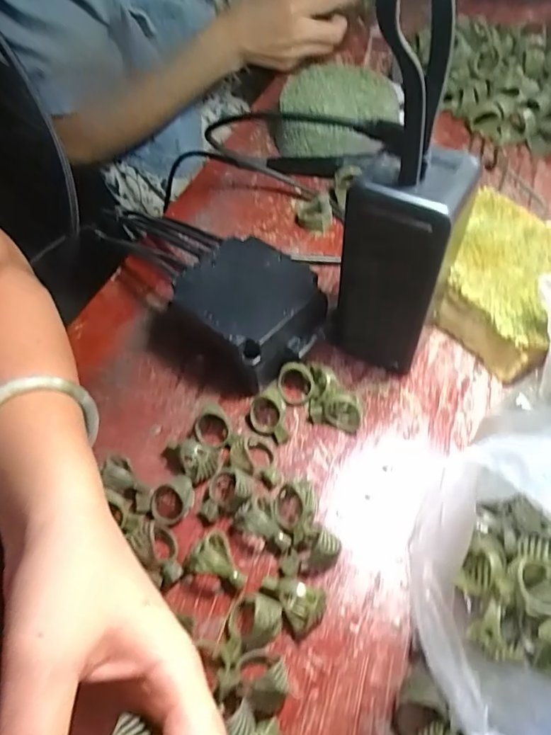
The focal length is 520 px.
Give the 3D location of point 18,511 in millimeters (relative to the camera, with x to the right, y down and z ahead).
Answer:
(-111, 62, 225)

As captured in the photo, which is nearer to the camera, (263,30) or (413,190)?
(413,190)

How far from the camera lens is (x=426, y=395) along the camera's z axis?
0.33 m

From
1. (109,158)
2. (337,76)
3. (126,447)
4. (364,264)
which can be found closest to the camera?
(364,264)

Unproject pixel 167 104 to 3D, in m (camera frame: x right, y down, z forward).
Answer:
(-0.122, -0.298, 0.587)

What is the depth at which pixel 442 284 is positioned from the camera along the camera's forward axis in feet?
1.09

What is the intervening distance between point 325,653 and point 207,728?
0.09 metres

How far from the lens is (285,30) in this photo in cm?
47.2

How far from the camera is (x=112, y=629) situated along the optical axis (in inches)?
7.36

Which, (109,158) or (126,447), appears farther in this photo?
(109,158)

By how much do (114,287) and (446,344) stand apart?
0.25 meters

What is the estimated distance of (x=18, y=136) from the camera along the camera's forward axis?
57.1 cm

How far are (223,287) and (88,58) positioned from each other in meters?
0.35

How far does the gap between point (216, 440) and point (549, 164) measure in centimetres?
38.4

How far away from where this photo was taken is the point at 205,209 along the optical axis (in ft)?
1.47

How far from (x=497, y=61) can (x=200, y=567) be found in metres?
0.51

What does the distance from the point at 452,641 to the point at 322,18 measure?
53.1cm

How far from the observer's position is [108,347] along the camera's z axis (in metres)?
0.37

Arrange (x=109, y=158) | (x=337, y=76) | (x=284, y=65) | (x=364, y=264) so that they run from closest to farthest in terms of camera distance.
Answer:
(x=364, y=264) < (x=337, y=76) < (x=284, y=65) < (x=109, y=158)

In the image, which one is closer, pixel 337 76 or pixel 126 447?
pixel 126 447

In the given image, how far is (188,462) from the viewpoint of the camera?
30.8 cm

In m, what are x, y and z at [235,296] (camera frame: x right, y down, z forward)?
(-0.024, -0.044, 0.318)

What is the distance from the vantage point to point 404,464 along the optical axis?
0.30 meters
